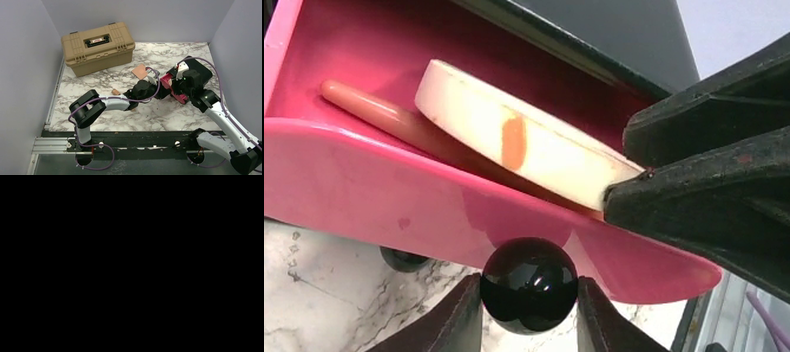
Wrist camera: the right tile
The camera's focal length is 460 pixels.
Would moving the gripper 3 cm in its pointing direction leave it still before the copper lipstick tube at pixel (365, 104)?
yes
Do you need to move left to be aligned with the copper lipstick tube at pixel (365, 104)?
yes
